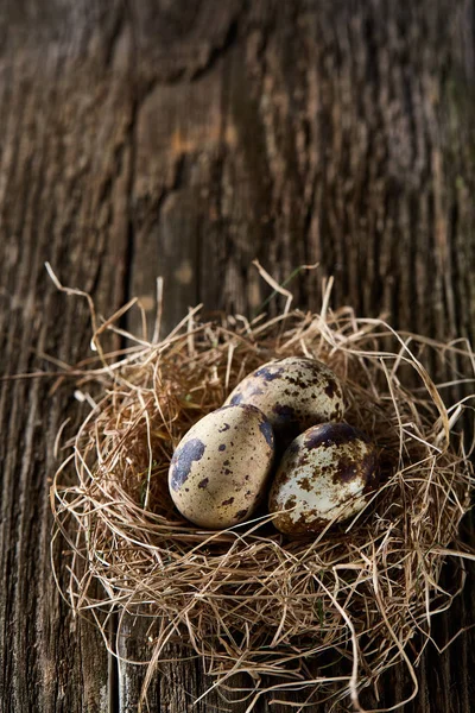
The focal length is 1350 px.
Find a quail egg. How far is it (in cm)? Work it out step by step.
Pixel: (222, 467)
Edge pixels: (195, 523), (252, 405)
Apparent span = sqrt((252 - 195)^2 + (523 - 405)^2) = 131 px
True span: about 3.1 cm
Depth = focal length * true span / apparent span = 1350 * 3.1 / 131 = 31.9 cm
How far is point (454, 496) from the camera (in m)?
0.34
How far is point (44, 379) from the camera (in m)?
0.39
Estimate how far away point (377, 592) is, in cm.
30.5
